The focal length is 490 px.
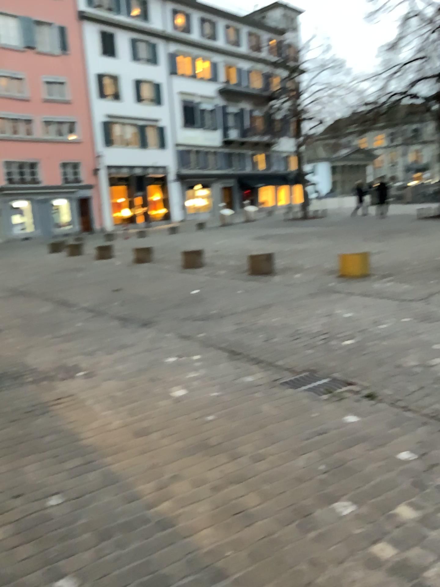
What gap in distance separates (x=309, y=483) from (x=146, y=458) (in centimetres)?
94

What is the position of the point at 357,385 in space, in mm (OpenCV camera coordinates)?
(1066, 755, 3773)

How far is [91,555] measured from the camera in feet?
6.57

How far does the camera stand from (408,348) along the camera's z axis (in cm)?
448

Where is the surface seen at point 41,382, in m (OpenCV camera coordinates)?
(-1.50, 0.81, 4.12)

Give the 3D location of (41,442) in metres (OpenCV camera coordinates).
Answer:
(-1.11, 0.97, 3.07)

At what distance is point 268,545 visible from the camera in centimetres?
201

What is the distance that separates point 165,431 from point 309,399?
1.10m

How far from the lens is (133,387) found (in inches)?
156

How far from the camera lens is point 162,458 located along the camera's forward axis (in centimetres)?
280

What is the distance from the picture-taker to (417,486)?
2.37 metres

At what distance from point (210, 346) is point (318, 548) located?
3.04 metres

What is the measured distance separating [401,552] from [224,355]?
2888 millimetres

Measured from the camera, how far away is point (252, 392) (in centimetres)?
377

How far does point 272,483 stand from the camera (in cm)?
247

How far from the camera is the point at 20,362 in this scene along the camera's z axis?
466 cm

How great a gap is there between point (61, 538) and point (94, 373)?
2.23 m
